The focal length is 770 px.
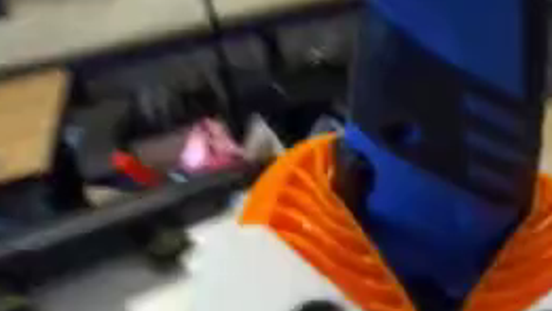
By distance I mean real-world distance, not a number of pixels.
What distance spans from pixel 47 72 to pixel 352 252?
1.96 meters

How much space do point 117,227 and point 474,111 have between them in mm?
200

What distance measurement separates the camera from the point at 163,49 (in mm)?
2248

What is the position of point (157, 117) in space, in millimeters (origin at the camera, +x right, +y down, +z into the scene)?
(-360, -122, 2532)

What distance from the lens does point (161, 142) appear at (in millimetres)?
1285

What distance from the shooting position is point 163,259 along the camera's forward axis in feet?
1.05

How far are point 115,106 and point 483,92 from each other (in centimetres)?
256.1

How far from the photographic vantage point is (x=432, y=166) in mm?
150

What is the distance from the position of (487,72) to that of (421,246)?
0.04 metres

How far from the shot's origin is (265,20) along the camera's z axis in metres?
2.28

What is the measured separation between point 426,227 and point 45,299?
0.632 feet

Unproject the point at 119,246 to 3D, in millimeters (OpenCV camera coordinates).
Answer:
(-59, 35, 319)

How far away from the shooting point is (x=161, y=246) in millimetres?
316

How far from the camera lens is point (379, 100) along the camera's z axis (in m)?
0.15

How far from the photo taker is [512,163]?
0.14 metres

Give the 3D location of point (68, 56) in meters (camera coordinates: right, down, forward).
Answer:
(-0.532, -0.264, 2.155)

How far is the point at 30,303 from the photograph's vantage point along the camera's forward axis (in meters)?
0.30
